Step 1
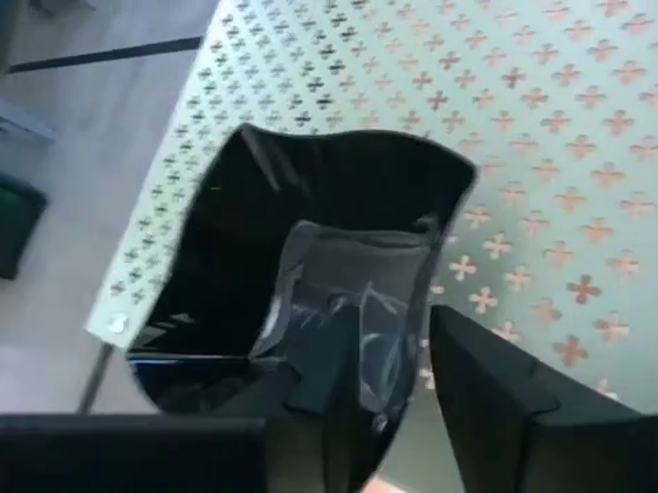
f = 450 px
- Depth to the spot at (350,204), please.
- Close to 0.12 m.
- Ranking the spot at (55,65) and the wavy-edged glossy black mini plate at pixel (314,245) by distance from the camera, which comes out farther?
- The spot at (55,65).
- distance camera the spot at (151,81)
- Looks like 2.31 m.
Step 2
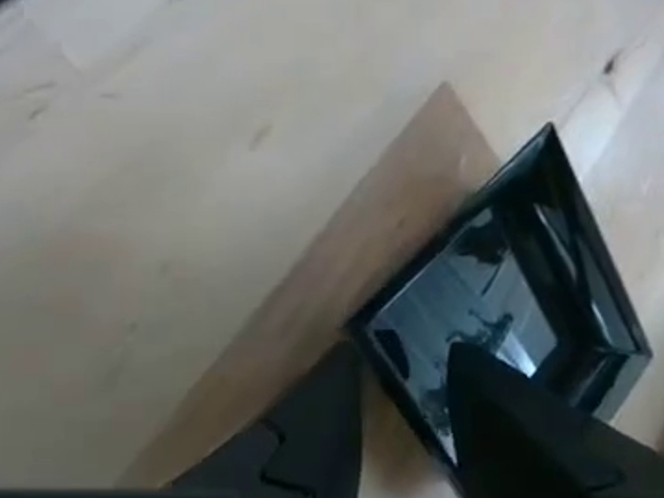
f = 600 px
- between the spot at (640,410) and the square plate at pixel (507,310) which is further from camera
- I think the spot at (640,410).
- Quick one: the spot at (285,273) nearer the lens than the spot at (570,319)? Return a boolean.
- true
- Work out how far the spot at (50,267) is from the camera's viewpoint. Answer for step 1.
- Maybe 2.24 m.
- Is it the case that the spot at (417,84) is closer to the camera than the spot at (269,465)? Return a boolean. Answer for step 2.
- false
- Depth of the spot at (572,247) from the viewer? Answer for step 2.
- Maybe 0.13 m.
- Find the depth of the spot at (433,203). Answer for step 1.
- The depth is 0.11 m.
